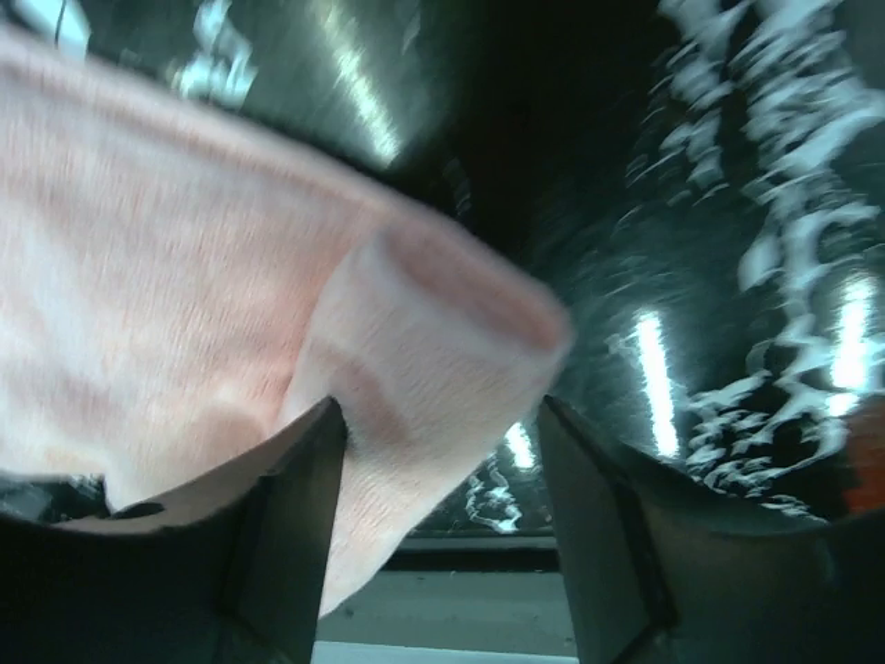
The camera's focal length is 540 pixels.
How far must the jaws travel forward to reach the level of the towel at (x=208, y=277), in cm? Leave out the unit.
3.8

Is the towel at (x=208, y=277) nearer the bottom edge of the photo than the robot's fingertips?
no

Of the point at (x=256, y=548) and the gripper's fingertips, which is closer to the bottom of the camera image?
the point at (x=256, y=548)

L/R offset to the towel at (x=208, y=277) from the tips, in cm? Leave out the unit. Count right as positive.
-7.0

